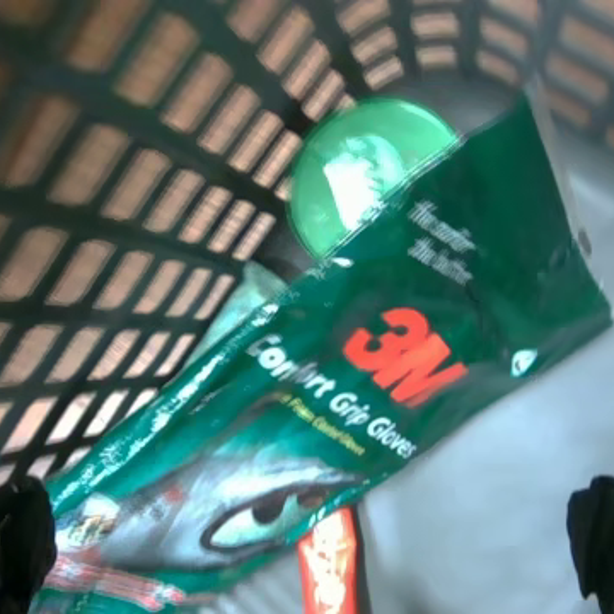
If the image were rotated by four quarter turns, would the green packet near [449, 304] sit on the left or right?
Answer: right
If objects were handed over in order from the top of the image to the bottom, which of the green packet near [449, 304] or the round green lid near [370, 142] would be handed over first?
Answer: the round green lid
